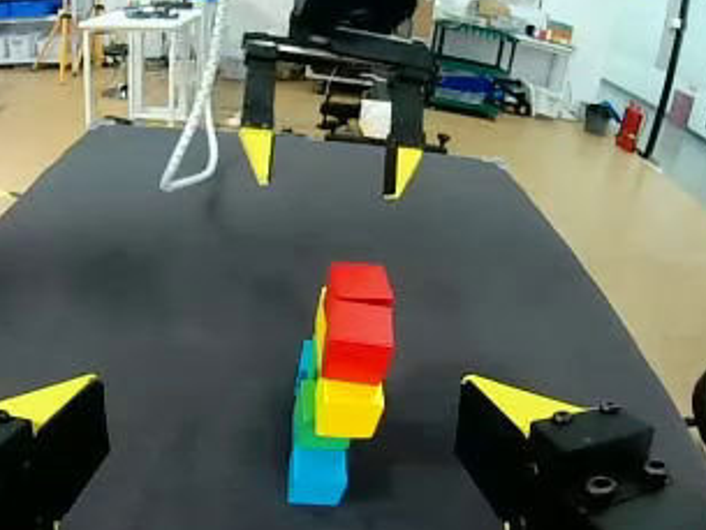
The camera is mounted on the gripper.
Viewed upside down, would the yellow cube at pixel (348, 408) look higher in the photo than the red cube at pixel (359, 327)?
yes
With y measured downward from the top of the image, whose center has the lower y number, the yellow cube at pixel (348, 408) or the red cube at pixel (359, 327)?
the red cube
